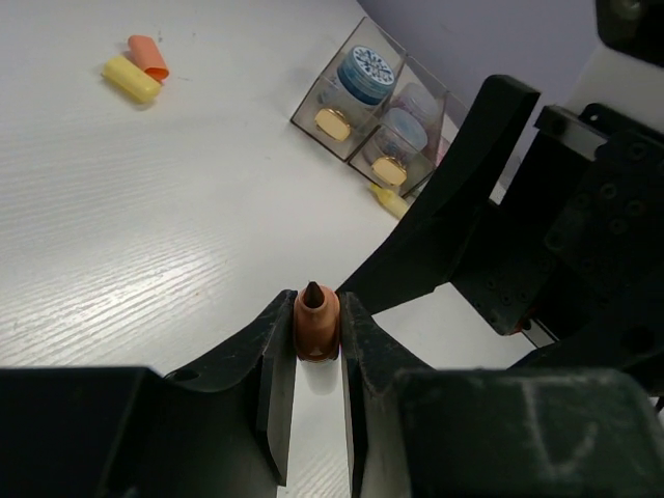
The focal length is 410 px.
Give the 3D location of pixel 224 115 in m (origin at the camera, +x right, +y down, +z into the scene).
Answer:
(-0.107, -0.135, 0.391)

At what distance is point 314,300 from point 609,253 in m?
0.104

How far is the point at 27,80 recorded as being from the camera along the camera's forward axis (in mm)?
293

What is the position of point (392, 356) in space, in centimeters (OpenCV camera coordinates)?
(1.2, 2.1, 8.6)

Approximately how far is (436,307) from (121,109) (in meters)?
0.346

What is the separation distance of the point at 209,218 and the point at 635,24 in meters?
0.280

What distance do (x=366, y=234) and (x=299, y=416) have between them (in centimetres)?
33.4

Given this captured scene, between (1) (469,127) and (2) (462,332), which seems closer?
(1) (469,127)

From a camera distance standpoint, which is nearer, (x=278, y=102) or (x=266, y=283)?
(x=266, y=283)

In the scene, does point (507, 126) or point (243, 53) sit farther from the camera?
point (243, 53)

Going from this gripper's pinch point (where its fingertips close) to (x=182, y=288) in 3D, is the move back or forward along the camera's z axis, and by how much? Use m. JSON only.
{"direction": "forward", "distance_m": 0.133}

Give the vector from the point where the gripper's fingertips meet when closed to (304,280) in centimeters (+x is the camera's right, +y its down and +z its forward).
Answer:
(-2.0, 0.6, 19.7)

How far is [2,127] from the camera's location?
0.266 m

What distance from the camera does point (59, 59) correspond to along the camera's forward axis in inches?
12.46

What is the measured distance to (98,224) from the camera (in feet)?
0.888

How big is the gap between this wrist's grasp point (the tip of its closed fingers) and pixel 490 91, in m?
0.103

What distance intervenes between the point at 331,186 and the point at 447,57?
1.488ft

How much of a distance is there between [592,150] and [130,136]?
31.4 centimetres

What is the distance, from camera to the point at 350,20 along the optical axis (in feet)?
2.211

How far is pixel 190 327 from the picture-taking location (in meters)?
0.272

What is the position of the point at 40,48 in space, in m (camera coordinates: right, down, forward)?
(-0.228, -0.161, 0.312)

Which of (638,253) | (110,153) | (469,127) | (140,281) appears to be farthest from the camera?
(110,153)

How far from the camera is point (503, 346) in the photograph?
0.467 metres

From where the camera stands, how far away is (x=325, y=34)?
23.45 inches

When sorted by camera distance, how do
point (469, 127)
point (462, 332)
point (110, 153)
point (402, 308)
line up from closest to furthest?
point (469, 127), point (110, 153), point (402, 308), point (462, 332)

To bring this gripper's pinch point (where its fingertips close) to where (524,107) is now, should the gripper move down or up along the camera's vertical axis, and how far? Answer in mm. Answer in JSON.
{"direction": "up", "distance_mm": 71}

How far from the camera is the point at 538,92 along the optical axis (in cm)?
14.8
